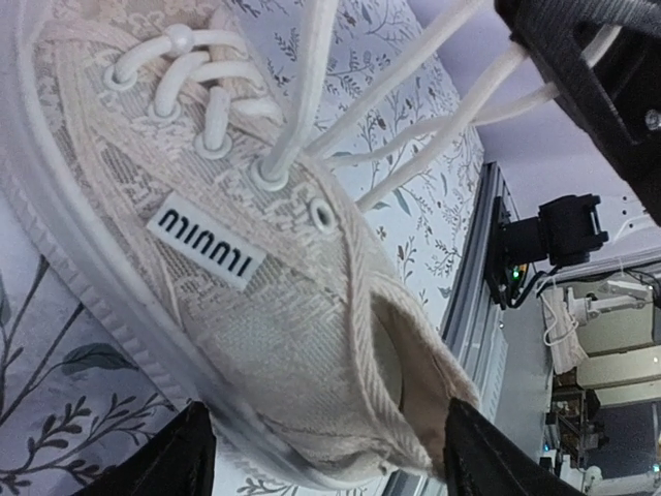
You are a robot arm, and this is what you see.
- end effector lateral offset to the sole: left by 0.068 meters
- TCP to the sneaker at (x=159, y=178) along tool axis: 0.007 meters
- required lateral move for the white label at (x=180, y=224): left
- the sneaker at (x=159, y=178) left or right of hand: left
